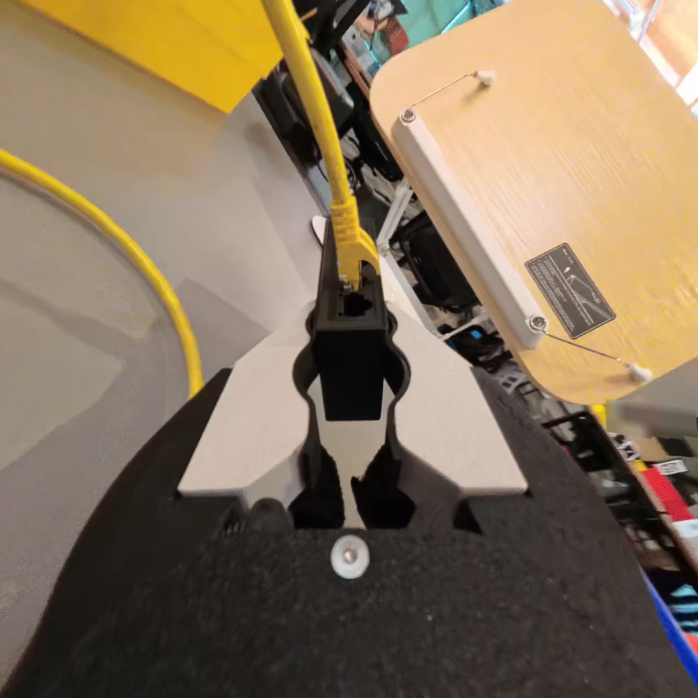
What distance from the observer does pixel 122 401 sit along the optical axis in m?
0.13

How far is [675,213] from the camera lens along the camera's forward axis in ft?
0.81

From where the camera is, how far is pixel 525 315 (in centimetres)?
22.2

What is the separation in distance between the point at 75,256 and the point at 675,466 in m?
5.88

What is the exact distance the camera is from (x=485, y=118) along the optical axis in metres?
0.27

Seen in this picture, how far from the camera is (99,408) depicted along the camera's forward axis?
12.0 cm

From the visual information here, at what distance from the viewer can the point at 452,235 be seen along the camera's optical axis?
0.25m

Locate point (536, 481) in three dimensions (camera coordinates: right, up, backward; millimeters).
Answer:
(38, -26, -65)

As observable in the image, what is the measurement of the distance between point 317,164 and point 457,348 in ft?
5.55

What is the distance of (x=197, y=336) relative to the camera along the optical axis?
16.6 cm

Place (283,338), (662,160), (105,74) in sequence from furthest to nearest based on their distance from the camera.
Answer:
(662,160) → (105,74) → (283,338)

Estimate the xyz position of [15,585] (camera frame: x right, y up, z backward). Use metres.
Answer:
(-0.087, -0.062, -0.088)

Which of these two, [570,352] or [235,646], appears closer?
[235,646]

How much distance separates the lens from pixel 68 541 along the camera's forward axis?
9.9 cm

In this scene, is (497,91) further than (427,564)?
Yes

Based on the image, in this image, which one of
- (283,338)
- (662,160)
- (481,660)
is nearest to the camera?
(481,660)

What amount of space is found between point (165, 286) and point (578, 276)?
28.7 cm

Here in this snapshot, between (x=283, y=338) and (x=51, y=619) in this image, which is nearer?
(x=51, y=619)

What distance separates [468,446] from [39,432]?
0.424 feet

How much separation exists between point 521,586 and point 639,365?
27.2 centimetres

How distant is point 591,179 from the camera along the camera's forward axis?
0.835 feet

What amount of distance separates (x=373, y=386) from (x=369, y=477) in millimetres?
114

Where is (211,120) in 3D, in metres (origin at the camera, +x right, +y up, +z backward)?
(-0.124, 0.208, -0.283)
